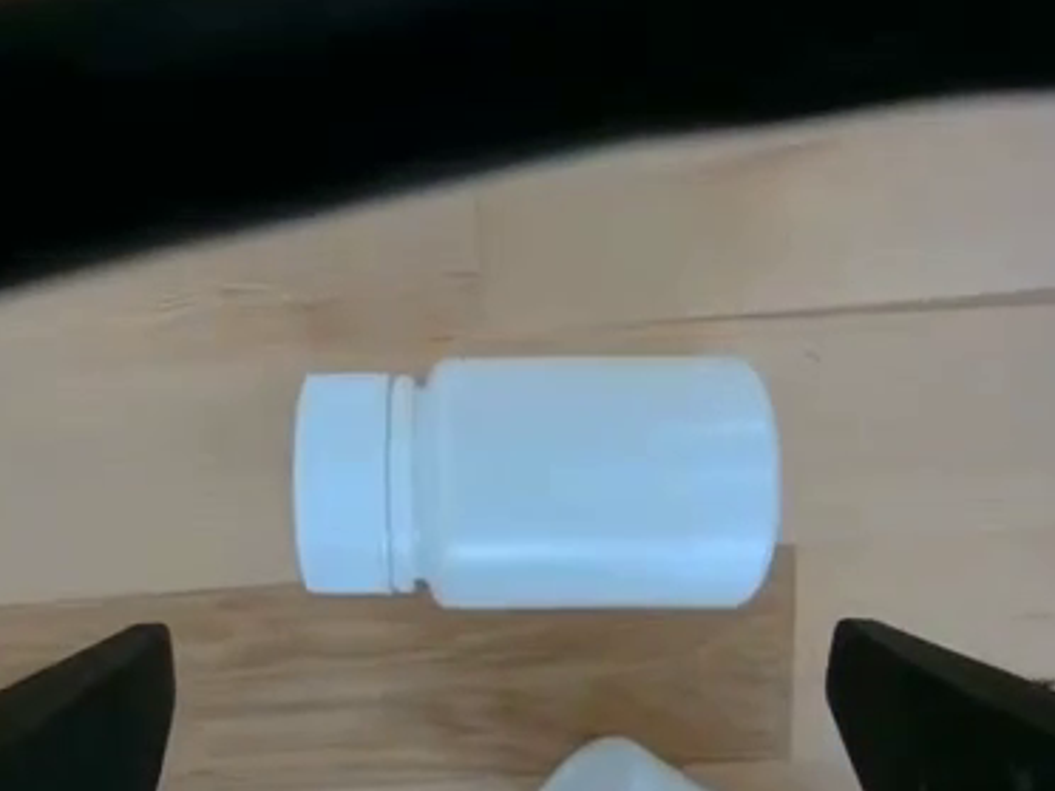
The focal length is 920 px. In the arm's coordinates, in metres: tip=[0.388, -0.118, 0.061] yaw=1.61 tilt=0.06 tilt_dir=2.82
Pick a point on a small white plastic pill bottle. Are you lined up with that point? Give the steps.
Small white plastic pill bottle: pixel (528, 483)
Going straight down, the gripper lands at: (491, 575)
Gap right in the image ≈ 0.006 m
Gap up in the image ≈ 0.014 m
Image right, in the arm's axes = (cos(yaw), sin(yaw)) = (cos(1.61), sin(1.61)) = (-0.039, 0.999)
Image up, in the arm's axes = (-sin(yaw), cos(yaw)) = (-0.999, -0.039)
Move = gap right × image right + gap up × image up = 0.006 × (-0.039, 0.999) + 0.014 × (-0.999, -0.039) = (-0.014, 0.005) m
Target = tip + move = (0.388, -0.118) + (-0.014, 0.005) = (0.374, -0.113) m
Length of the move = √((-0.014)² + 0.005²) = 0.015 m
Lined up (within 0.02 m)? 0.015 < 0.02, so yes
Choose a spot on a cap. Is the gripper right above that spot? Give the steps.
Cap: pixel (341, 421)
Going straight down, the gripper lands at: (491, 575)
Gap right in the image ≈ -0.022 m
Gap up in the image ≈ 0.022 m
Image right, in the arm's axes = (cos(yaw), sin(yaw)) = (cos(1.61), sin(1.61)) = (-0.039, 0.999)
Image up, in the arm's axes = (-sin(yaw), cos(yaw)) = (-0.999, -0.039)
Move = gap right × image right + gap up × image up = -0.022 × (-0.039, 0.999) + 0.022 × (-0.999, -0.039) = (-0.021, -0.023) m
Target = tip + move = (0.388, -0.118) + (-0.021, -0.023) = (0.367, -0.141) m
Length of the move = √((-0.021)² + (-0.023)²) = 0.031 m
Lined up (within 0.02 m)? 0.031 ≥ 0.02, so no
